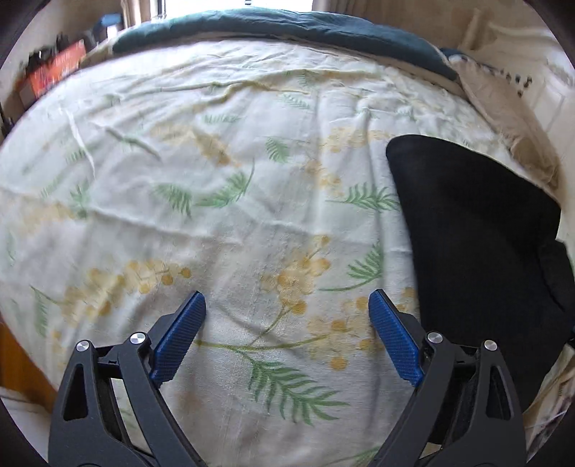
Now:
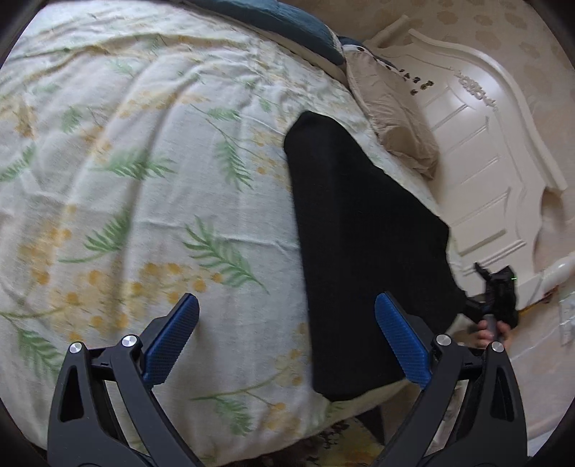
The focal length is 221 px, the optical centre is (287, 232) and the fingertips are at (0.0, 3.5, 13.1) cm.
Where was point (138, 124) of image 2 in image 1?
[353, 160]
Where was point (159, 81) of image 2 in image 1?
[342, 117]
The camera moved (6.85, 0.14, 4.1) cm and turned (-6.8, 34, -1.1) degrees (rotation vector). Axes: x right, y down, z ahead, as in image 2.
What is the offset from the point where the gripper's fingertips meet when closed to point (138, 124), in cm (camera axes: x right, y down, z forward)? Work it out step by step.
Match in image 1: (353, 160)
Lens distortion: too large to triangulate
Depth: about 12.8 cm
Right of the camera: about -11.6 cm
Down from the camera: about -8.4 cm
Offset = (right, down, depth) - fingertips = (-11.6, -8.4, 12.8) - (0.0, 3.5, 13.1) = (-11.6, -11.9, -0.3) cm
Between the fingers? no
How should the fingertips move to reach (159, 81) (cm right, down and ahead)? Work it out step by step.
Match in image 1: (342, 117)
Lens distortion: too large to triangulate
Depth: about 15.9 cm
Right of the camera: about -13.3 cm
Down from the camera: about -15.6 cm
Offset = (right, down, depth) - fingertips = (-13.3, -15.6, 15.9) - (0.0, 3.5, 13.1) = (-13.3, -19.1, 2.8) cm
Between the fingers? no
